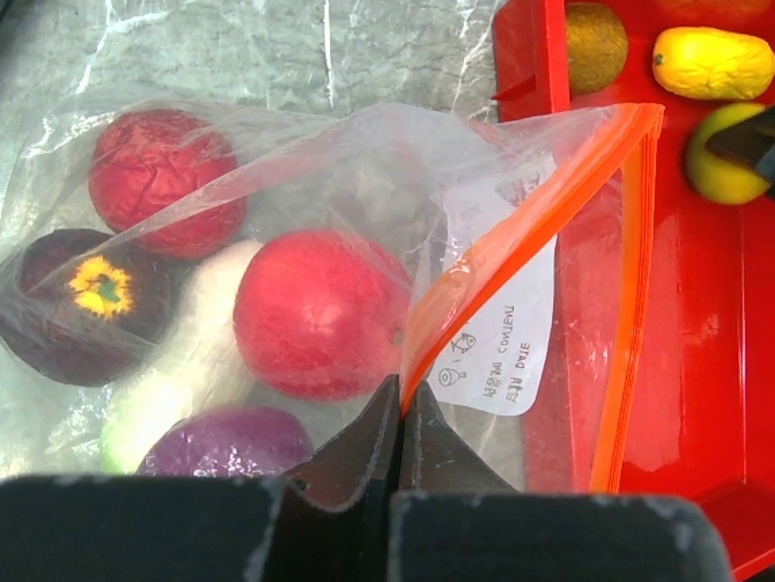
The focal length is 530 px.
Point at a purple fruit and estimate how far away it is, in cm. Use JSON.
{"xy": [241, 441], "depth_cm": 22.1}
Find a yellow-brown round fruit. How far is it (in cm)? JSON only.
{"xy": [593, 26], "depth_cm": 33.1}
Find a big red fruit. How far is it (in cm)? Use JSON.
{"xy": [322, 295], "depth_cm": 24.3}
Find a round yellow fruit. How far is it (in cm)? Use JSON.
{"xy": [720, 180], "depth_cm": 39.5}
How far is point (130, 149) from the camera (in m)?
0.249
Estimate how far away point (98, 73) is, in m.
0.257
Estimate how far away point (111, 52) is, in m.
0.259
